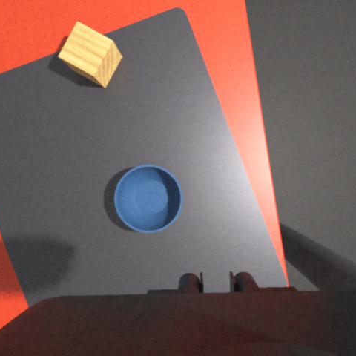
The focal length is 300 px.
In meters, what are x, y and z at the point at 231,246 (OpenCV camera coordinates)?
(0.081, 0.102, 0.440)

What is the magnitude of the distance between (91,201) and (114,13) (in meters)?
0.282

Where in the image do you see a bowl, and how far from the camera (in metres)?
(148, 198), 0.440 metres

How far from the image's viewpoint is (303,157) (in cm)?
133.2

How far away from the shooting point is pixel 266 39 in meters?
1.335

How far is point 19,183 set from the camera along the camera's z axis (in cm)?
45.3

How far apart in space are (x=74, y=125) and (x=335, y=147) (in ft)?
4.069

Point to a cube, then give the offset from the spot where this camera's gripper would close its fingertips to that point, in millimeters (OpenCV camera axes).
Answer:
[91, 54], offset (-135, -221, 233)

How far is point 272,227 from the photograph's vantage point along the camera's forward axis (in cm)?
43.7

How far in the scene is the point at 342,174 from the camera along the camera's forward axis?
1325 millimetres

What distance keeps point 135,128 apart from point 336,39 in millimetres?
1306

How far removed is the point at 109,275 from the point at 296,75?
125.5cm

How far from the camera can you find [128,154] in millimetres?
445

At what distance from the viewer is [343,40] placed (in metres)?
1.319

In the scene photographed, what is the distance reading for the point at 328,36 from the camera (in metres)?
1.322

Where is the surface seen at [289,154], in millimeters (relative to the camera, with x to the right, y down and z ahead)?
(513, -110, 1335)
